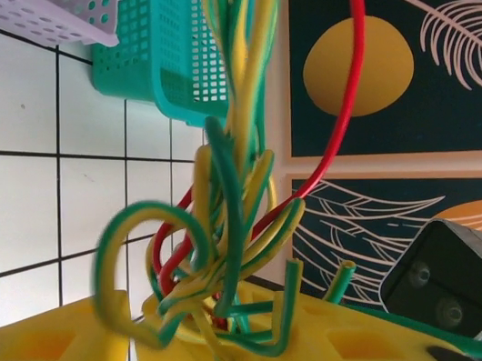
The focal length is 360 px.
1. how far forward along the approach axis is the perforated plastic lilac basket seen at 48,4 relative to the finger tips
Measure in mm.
193 millimetres
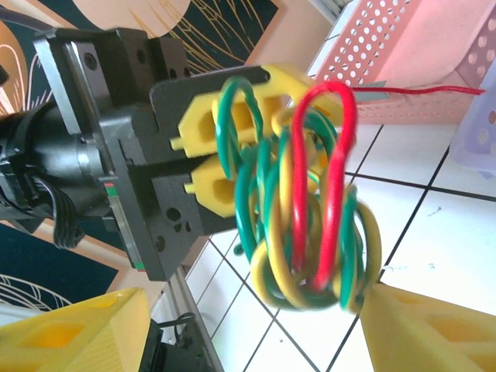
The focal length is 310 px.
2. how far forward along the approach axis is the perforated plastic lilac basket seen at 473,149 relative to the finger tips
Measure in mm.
112 millimetres
